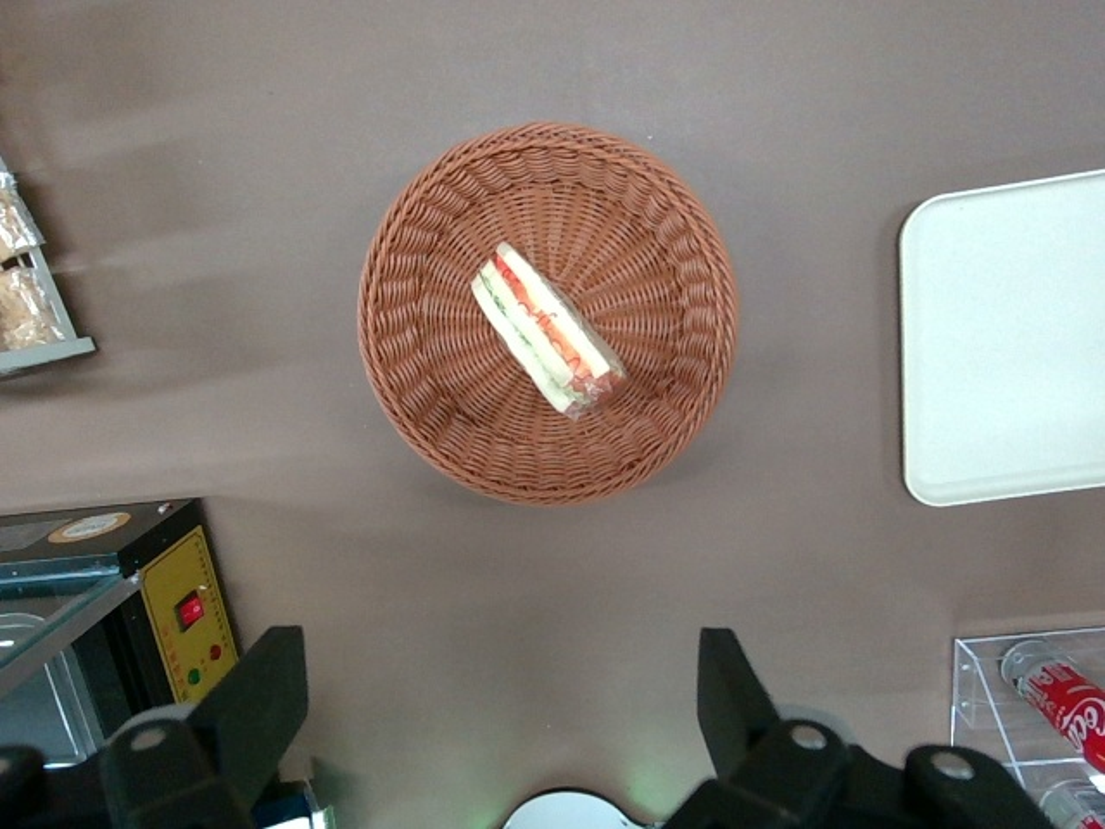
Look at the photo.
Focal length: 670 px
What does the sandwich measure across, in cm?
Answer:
5.4 cm, roughly.
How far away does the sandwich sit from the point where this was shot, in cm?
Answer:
It's roughly 47.3 cm from the lens.
